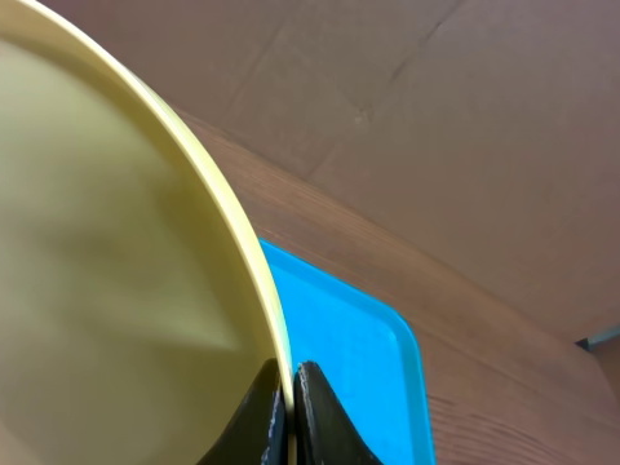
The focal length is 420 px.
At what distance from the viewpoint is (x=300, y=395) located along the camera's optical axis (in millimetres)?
76

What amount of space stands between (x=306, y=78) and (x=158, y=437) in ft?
1.533

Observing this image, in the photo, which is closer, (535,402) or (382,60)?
(382,60)

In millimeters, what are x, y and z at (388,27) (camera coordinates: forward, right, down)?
(474, 88, -231)

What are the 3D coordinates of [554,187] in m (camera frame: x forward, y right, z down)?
(0.614, 0.350, -0.064)

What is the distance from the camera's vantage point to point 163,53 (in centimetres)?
49.3

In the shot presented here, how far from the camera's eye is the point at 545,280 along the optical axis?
2.426 feet

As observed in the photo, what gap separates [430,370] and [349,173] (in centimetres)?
28.0

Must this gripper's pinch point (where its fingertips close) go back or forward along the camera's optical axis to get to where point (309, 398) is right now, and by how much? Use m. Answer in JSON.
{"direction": "back", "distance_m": 0.022}

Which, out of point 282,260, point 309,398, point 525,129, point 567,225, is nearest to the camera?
point 309,398

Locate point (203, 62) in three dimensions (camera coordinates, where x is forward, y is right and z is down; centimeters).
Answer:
(50.0, -12.9, -20.6)

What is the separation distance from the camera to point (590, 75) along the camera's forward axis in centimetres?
51.0

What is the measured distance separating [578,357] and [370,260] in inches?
20.45

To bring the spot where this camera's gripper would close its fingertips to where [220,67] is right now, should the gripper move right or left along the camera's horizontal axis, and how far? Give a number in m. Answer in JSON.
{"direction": "left", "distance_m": 0.105}

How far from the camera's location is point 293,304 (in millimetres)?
441

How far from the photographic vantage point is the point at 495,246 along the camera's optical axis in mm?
689

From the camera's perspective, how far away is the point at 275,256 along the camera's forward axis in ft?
1.500

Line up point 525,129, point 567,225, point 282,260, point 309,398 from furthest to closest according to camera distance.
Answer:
point 567,225, point 525,129, point 282,260, point 309,398

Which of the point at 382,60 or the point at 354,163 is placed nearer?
the point at 382,60

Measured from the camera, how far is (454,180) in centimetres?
60.8

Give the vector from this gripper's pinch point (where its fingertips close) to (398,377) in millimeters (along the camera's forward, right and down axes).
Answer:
(374, 102, 126)

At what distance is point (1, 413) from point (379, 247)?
531 millimetres

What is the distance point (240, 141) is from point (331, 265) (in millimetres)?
209

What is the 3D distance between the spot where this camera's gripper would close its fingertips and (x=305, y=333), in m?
0.338

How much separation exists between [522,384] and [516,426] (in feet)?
0.303

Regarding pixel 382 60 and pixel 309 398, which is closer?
pixel 309 398

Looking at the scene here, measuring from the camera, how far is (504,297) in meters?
0.768
